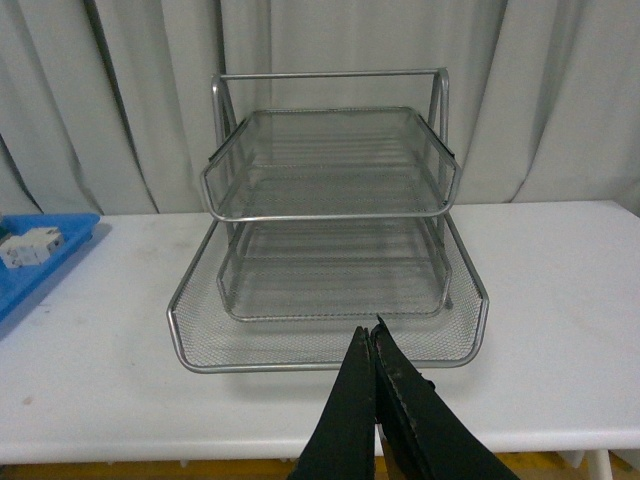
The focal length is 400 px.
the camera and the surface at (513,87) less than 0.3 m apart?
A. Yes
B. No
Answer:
B. No
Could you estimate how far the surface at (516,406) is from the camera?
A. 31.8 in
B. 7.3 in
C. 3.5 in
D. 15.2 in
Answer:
D. 15.2 in
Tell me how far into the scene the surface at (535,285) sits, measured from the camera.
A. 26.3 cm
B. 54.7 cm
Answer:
B. 54.7 cm
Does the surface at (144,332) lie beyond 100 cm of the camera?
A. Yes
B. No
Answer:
B. No
